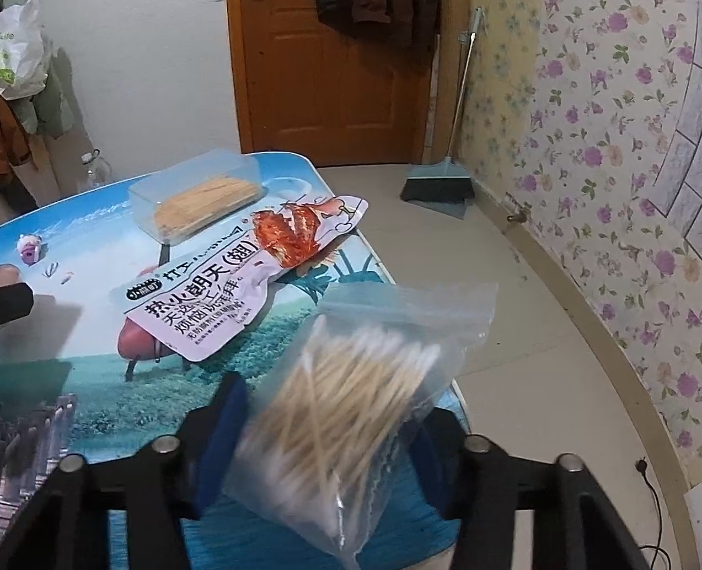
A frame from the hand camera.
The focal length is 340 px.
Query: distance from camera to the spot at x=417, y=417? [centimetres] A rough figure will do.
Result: 10 centimetres
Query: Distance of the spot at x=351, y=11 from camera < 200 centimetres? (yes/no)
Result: yes
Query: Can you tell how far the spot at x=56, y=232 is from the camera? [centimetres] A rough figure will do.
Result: 22 centimetres
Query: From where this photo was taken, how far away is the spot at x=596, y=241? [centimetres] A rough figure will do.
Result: 82 centimetres
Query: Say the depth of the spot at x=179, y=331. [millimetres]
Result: 133 millimetres
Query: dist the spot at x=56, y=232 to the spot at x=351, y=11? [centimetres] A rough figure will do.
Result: 134 centimetres
